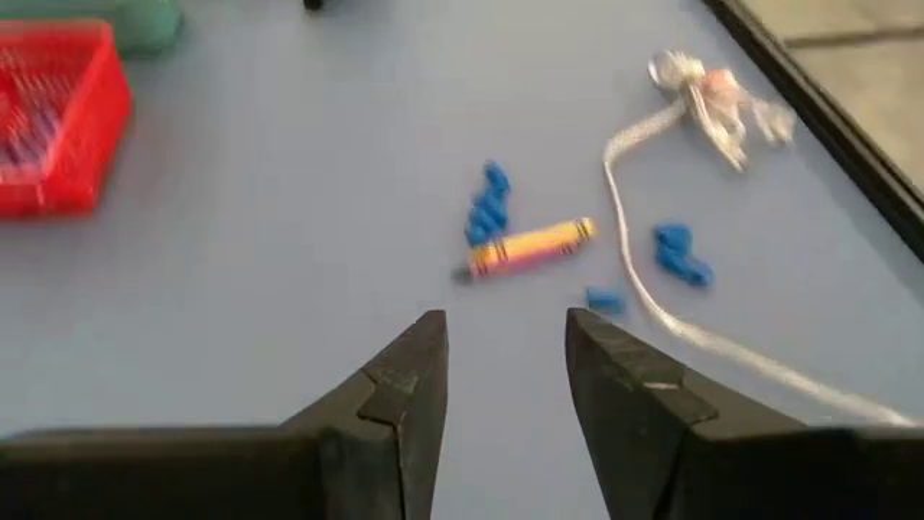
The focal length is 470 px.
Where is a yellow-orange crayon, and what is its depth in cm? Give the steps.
Location: (527, 247)
Opposite edges: (464, 267), (595, 229)
Apparent size = √((595 − 464)² + (267 − 229)²) = 136 px
Physical size ≈ 9.6 cm
Distance = focal length × physical size / apparent size = 470 × 9.6 / 136 = 33.2 cm
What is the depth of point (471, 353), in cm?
28.2
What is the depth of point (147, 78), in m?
0.411
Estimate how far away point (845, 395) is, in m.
0.273
